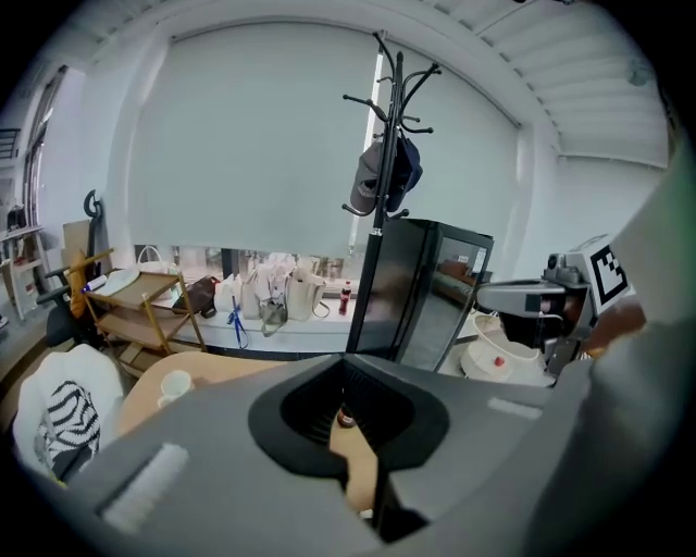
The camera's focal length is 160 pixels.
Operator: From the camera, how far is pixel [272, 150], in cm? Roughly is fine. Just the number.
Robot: 77
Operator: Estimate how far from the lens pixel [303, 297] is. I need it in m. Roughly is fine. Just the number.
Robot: 0.93
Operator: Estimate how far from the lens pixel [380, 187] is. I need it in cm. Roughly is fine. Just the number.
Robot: 50
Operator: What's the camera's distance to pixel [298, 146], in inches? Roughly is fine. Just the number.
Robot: 31
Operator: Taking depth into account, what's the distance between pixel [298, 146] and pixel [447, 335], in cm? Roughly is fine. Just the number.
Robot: 131
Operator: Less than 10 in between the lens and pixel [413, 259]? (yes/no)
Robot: No
